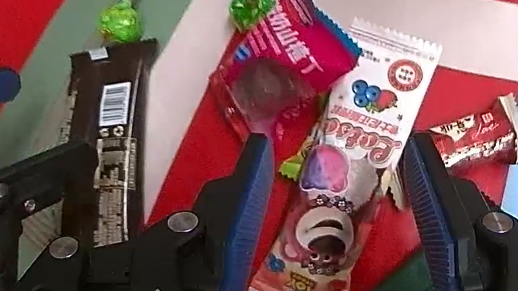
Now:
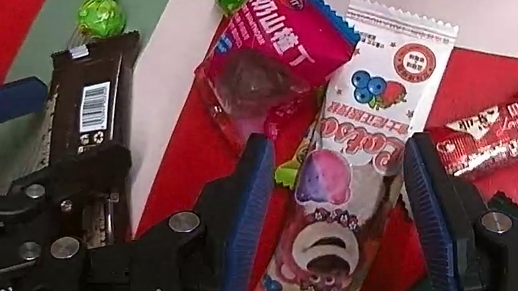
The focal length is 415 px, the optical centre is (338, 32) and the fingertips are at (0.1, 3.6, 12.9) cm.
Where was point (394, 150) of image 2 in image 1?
[385, 147]
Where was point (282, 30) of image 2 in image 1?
[296, 43]
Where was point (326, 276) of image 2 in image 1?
[324, 254]
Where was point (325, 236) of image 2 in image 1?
[325, 219]
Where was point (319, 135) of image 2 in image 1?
[322, 132]
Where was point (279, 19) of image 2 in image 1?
[293, 34]
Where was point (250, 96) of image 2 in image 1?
[263, 99]
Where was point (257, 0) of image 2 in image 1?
[273, 17]
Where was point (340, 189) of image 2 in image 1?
[339, 179]
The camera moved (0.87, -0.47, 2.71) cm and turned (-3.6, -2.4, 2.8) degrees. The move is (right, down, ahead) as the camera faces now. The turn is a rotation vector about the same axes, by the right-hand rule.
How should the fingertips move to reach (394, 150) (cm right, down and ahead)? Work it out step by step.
Same point in image 1: (385, 147)
Lens distortion: small
Without the rotation = (385, 147) rotated by (3.6, 2.4, -2.8) degrees = (407, 117)
Disparity in y = 117 - 150 = -33 px
Pixels from centre = 117 - 32 = 85 px
Depth = (focal length × move down - pixels from centre × move ahead) / disparity = (415 × (-0.47) - 85 × 2.71) / (-33) = (-195.05 - 230.35) / (-33) = -425.4 / (-33) = 12.9 cm
Right of the camera = (x - centre x) × depth / focal length = (394 - 338) × 12.9 / 415 = 1.7 cm
Down from the camera = (y - centre y) × depth / focal length = (150 - 32) × 12.9 / 415 = 3.7 cm
Offset = (right, down, depth) - fingertips = (1.7, 3.7, 12.9) - (0.1, 3.6, 12.9) = (1.6, 0.1, 0.0) cm
Between the fingers? yes
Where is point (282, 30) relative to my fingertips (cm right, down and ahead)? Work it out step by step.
Same point in image 1: (296, 43)
Lens distortion: small
Without the rotation = (296, 43) rotated by (3.6, 2.4, -2.8) degrees = (313, 19)
Disparity in x = 313 - 282 = 31 px
Pixels from centre = 313 - 338 = -25 px
Depth = (focal length × move right - pixels from centre × move ahead) / disparity = (415 × 0.87 - (-25) × 2.71) / 31 = (361.05 - (-67.75)) / 31 = 428.8 / 31 = 13.8 cm
Right of the camera = (x - centre x) × depth / focal length = (282 - 338) × 13.8 / 415 = -1.9 cm
Down from the camera = (y - centre y) × depth / focal length = (30 - 32) × 13.8 / 415 = -0.1 cm
Offset = (right, down, depth) - fingertips = (-1.9, -0.1, 13.8) - (0.1, 3.6, 12.9) = (-2.0, -3.7, 0.9) cm
Between the fingers? no
